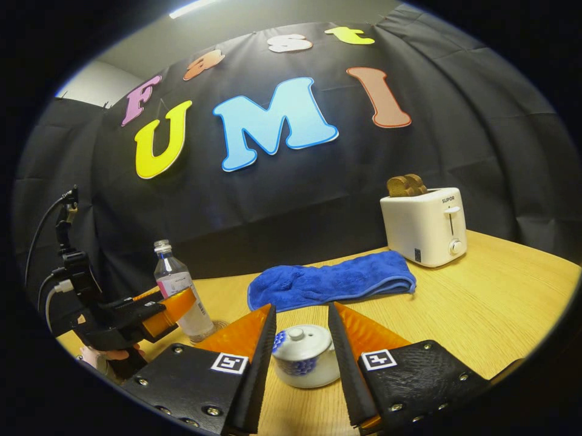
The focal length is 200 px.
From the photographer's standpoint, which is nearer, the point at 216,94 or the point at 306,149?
the point at 306,149

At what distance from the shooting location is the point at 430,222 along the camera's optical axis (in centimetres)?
28.2

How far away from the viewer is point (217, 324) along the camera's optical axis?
0.266 metres

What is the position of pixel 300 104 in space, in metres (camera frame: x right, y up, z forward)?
(0.028, 0.425, 0.540)

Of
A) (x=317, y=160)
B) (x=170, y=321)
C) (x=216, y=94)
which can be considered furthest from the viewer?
(x=216, y=94)

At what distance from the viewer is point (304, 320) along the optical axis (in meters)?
0.258

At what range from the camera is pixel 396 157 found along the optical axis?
518mm

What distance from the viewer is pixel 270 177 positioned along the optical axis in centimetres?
55.2

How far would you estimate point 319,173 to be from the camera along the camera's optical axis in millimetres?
535

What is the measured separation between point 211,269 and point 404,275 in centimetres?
57.8

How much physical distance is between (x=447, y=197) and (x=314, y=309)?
0.325m

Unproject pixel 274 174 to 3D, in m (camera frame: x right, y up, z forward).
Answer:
(-0.049, 0.145, 0.550)

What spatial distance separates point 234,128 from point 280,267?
1.694 feet

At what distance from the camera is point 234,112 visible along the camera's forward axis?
0.568 m

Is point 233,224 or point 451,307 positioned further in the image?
point 233,224

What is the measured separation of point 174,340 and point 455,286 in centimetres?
46.9

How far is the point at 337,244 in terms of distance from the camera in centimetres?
54.1
